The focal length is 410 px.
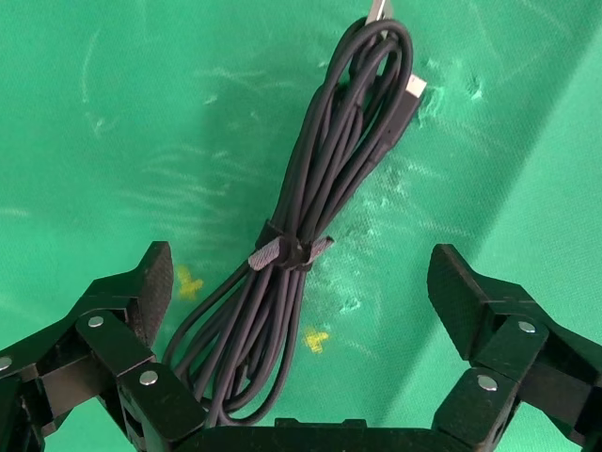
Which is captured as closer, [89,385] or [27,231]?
[89,385]

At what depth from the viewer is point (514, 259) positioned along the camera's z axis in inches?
7.34

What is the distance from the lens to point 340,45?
147 mm

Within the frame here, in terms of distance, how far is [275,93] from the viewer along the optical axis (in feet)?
0.550

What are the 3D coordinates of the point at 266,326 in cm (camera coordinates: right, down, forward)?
(-1.4, 4.1, 16.6)

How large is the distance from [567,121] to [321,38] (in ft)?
0.357

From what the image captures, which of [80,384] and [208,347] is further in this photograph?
[208,347]

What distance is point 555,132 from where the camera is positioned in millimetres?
177

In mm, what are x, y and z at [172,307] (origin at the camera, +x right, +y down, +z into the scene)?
(-58, 37, 182)

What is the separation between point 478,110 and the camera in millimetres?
174

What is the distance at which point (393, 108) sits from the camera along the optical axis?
0.500 ft

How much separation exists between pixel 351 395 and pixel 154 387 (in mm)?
134

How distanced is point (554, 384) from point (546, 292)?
0.100 metres

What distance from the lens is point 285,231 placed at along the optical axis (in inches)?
6.10

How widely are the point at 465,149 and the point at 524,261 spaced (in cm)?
5.8

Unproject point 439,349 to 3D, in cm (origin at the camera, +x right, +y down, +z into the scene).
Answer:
(6.4, 5.8, 19.3)

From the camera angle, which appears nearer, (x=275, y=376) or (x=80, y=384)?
(x=80, y=384)

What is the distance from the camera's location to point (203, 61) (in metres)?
0.164

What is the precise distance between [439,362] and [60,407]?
0.159m

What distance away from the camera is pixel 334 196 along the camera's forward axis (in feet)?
0.513

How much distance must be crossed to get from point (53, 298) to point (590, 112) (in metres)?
0.246
